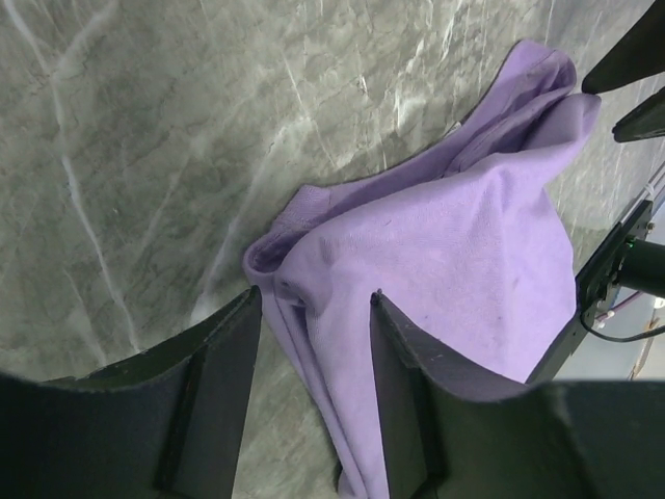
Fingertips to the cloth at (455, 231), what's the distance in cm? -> 8.3
